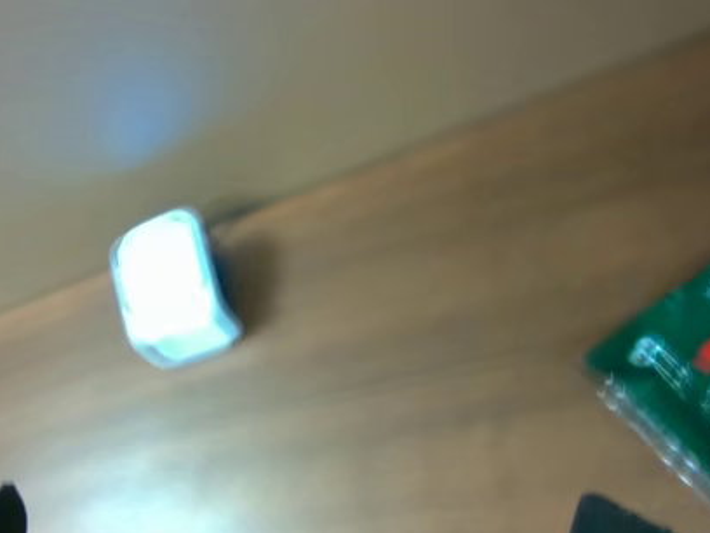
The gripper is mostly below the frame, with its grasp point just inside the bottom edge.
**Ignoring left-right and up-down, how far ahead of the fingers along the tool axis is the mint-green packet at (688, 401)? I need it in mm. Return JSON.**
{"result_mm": 245}

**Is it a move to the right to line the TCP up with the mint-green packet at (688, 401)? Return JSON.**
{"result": true}

